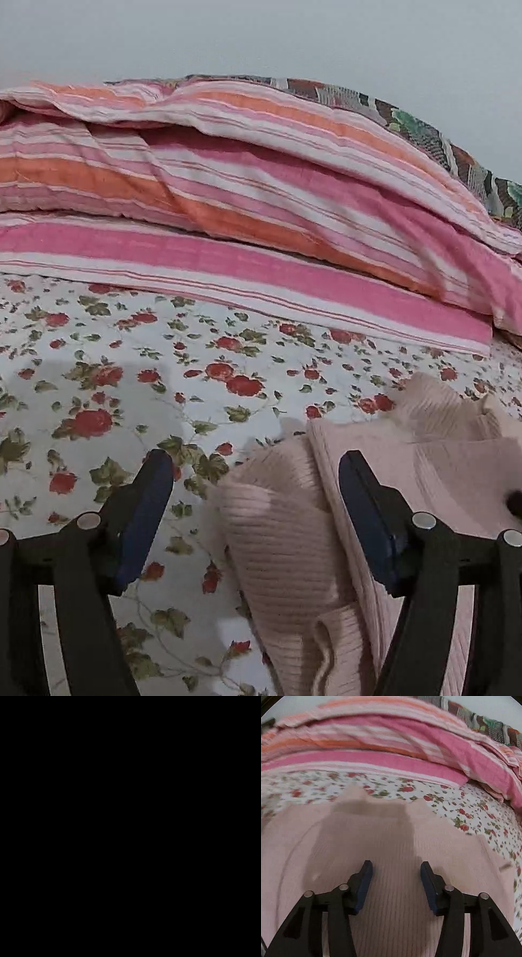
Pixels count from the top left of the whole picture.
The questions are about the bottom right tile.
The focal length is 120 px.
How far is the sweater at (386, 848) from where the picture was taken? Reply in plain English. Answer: Somewhere near 14.0 cm.
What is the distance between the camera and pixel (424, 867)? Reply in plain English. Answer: Pixel (424, 867) sits about 10.5 cm away.
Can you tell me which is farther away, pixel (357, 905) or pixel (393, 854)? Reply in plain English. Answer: Pixel (393, 854), I'd say.
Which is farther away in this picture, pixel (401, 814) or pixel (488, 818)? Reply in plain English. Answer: The more distant is pixel (488, 818).
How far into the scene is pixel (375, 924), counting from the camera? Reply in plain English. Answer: It's 8.2 cm away.
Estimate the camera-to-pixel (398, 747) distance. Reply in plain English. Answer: I'd say 28.6 cm.
